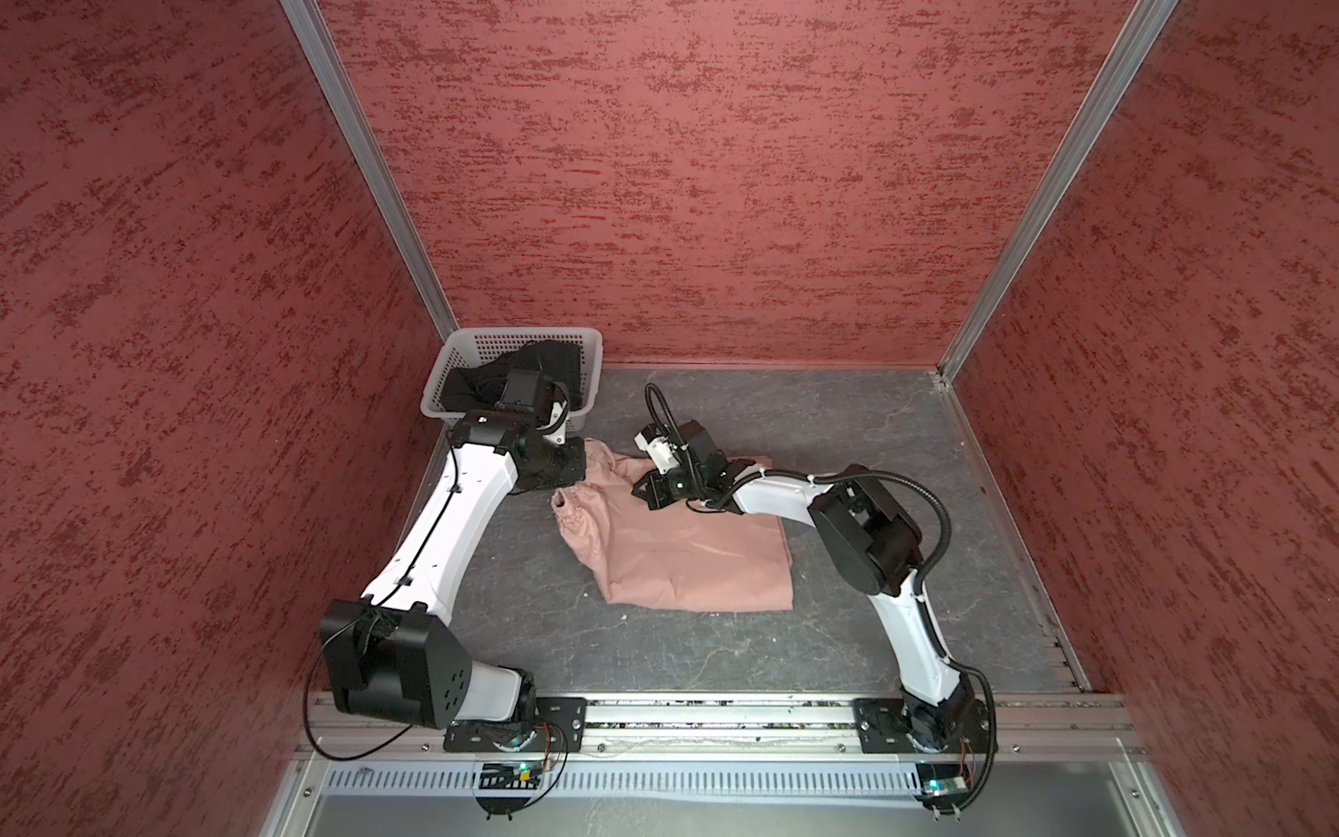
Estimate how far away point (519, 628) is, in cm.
84.7
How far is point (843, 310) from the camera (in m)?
1.135
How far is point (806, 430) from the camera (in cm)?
112.2
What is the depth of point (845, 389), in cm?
119.8
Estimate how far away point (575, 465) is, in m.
0.724
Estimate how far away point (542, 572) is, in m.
0.910
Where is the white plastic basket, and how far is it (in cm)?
(465, 348), 116.5 cm
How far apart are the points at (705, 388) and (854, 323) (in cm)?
37.7
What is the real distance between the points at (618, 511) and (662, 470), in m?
0.132
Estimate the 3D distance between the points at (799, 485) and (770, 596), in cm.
29.9
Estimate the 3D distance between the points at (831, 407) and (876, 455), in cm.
15.2
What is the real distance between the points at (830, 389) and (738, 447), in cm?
28.5
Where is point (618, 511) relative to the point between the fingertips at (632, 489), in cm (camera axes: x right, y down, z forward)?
-2.5, 3.7, -2.2
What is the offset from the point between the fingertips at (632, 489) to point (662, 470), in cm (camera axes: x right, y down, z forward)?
6.0, -4.6, -7.9
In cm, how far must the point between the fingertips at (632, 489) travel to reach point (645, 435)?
12.2
